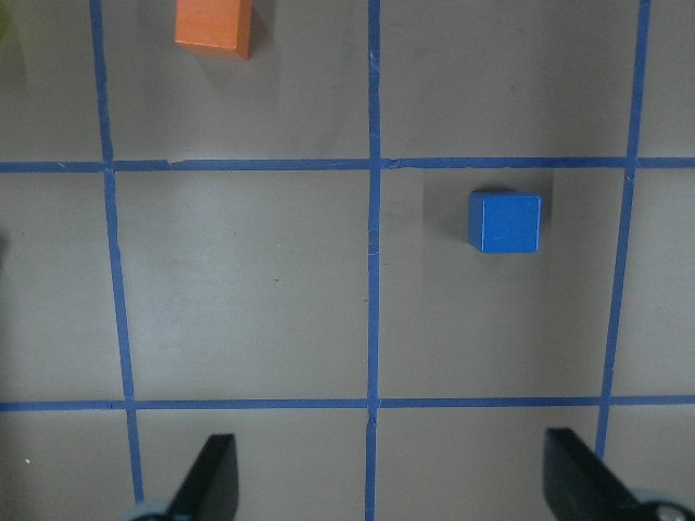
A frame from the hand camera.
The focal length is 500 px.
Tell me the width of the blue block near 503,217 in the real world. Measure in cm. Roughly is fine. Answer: Roughly 6 centimetres
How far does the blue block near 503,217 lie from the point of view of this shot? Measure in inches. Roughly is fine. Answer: Roughly 17 inches
